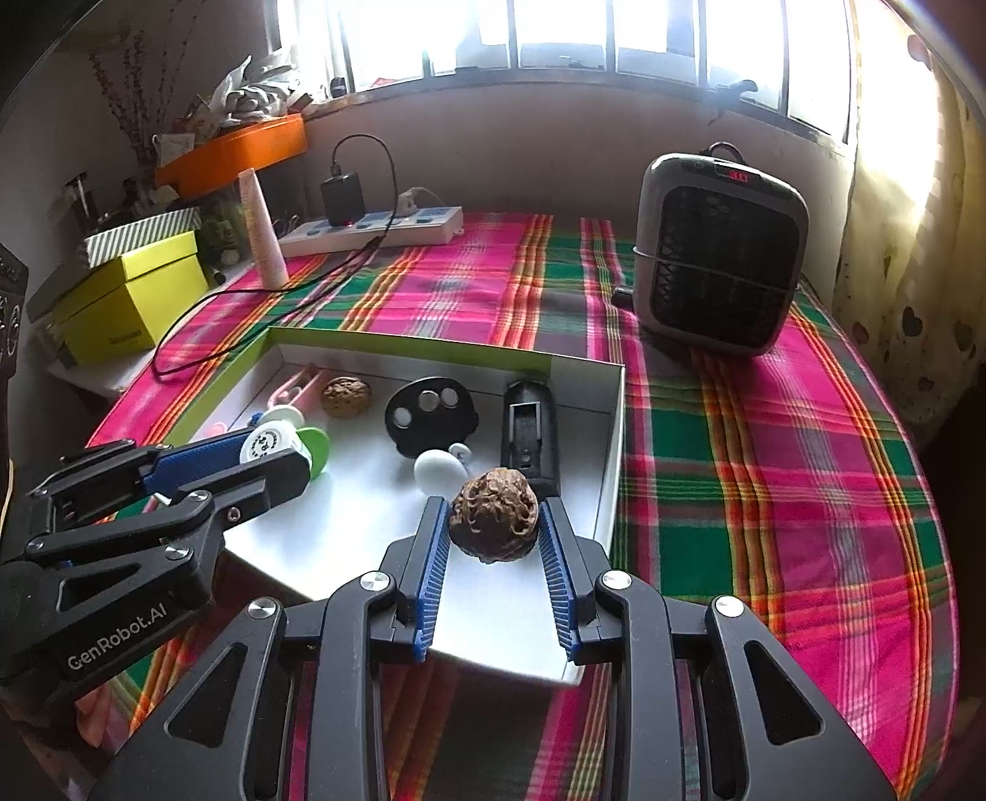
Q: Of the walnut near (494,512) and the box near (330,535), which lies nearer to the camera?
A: the walnut
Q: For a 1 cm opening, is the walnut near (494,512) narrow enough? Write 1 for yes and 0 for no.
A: 0
